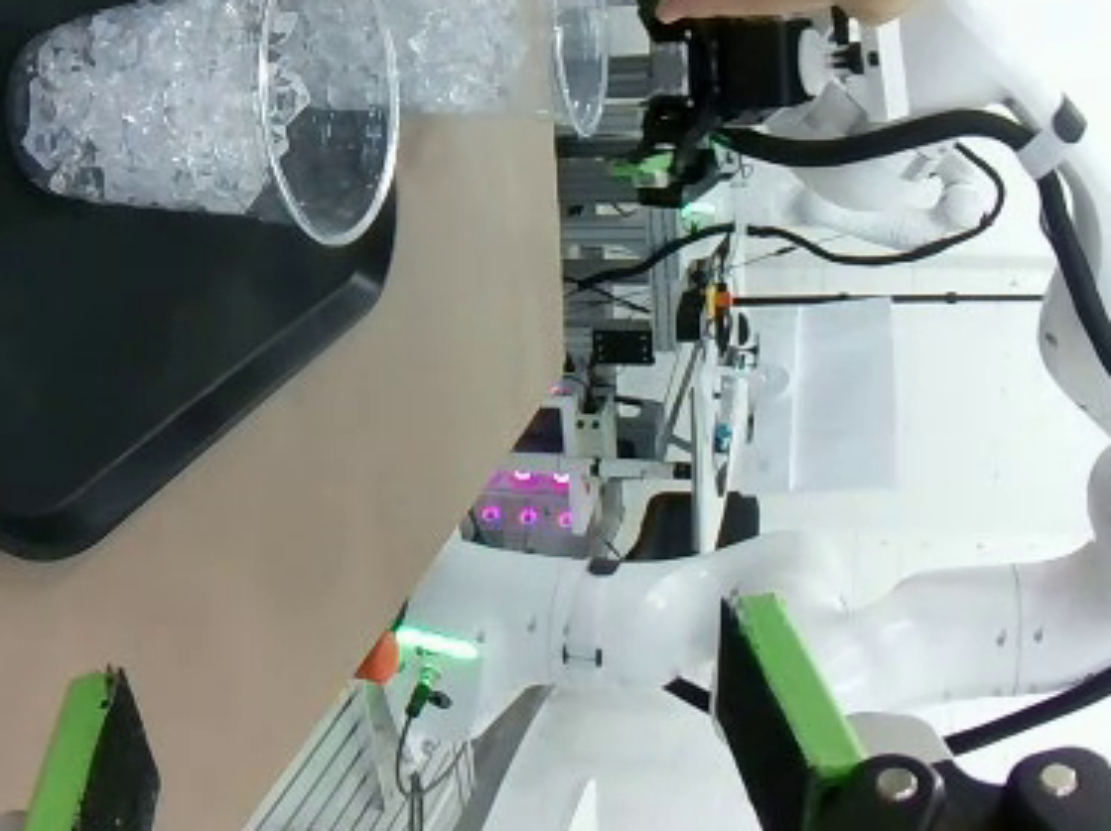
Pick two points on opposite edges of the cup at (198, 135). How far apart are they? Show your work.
Real span ~ 12.2 cm
Opposite edges: (47, 188), (393, 68)
Span in pixels = sqrt((393 - 47)**2 + (188 - 68)**2) = 366 px
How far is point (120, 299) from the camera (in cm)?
39.6
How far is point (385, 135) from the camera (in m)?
0.356
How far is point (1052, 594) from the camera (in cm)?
65.7
